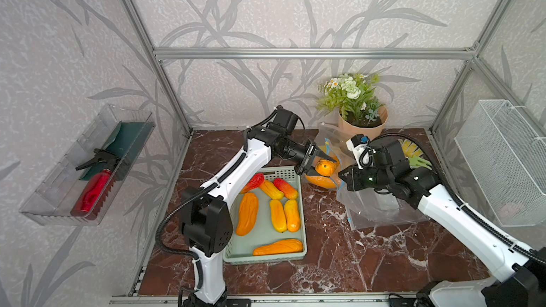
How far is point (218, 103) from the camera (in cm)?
116.1
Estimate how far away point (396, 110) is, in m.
1.204
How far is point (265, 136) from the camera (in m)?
0.633
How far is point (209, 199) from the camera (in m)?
0.508
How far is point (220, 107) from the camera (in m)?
1.179
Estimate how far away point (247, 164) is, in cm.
56.5
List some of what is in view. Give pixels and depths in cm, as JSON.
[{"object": "orange mango right side", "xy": [291, 209], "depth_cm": 91.4}, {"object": "large orange mango", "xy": [248, 207], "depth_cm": 90.5}, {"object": "potted artificial plant", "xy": [351, 95], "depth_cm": 92.3}]
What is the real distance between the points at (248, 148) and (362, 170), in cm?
29.9
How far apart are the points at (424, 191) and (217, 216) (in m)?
0.407
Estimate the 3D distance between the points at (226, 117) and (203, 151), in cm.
19.7
